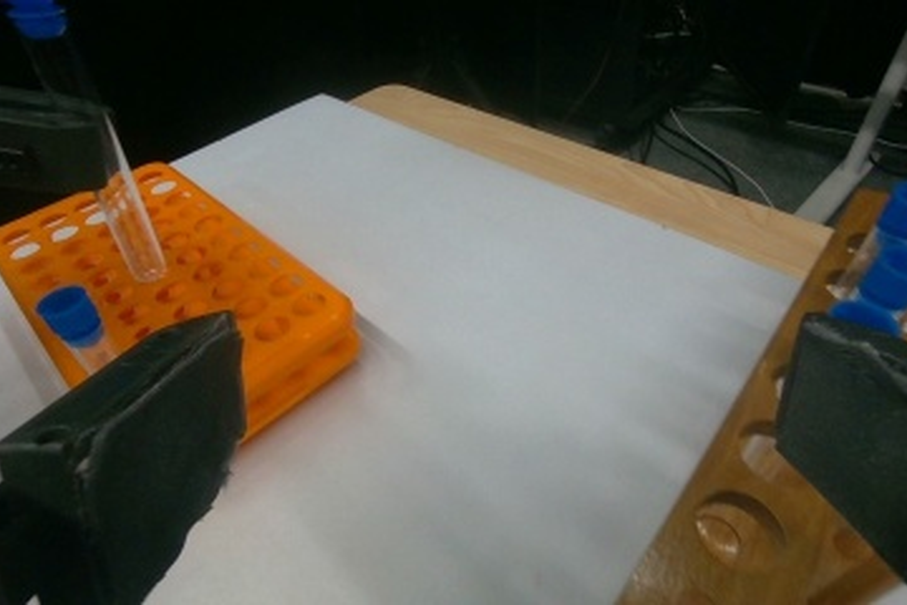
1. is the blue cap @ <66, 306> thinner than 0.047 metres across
yep
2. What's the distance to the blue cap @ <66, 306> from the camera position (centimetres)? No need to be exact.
I'd say 19 centimetres.
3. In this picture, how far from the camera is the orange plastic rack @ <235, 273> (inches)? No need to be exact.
Approximately 12 inches.
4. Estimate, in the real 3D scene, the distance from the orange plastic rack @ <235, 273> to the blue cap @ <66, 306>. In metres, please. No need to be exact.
Best guess: 0.12 metres.
